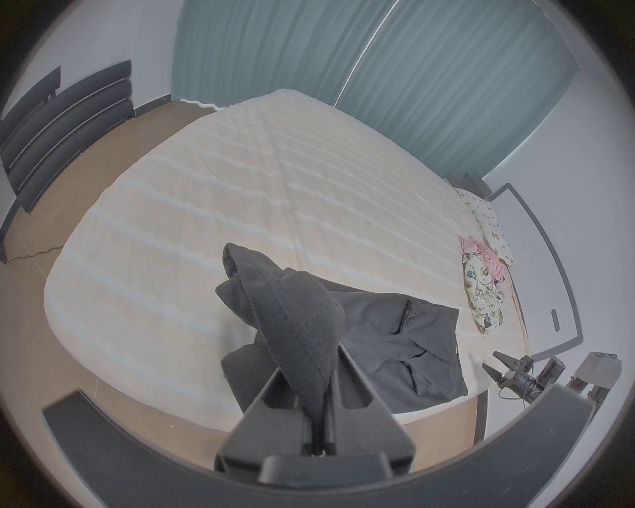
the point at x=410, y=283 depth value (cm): 33.9
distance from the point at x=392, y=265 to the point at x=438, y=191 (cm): 87.3
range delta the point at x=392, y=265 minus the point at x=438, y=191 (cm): -52.0
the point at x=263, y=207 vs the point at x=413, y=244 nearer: point at x=263, y=207
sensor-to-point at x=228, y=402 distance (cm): 13.5
